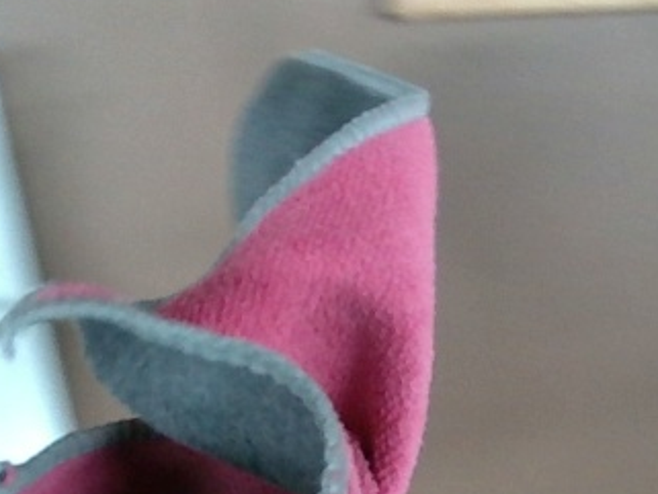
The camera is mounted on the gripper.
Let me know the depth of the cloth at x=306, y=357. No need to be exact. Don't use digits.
Fourteen centimetres.
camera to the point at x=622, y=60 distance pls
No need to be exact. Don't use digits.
Forty-six centimetres.
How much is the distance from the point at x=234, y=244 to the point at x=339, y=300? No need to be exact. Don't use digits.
Two centimetres.
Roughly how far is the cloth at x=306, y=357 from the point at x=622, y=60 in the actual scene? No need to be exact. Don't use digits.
Thirty-nine centimetres.
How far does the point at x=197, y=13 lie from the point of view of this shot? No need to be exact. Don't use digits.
Forty-two centimetres.
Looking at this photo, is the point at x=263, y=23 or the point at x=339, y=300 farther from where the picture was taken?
The point at x=263, y=23.
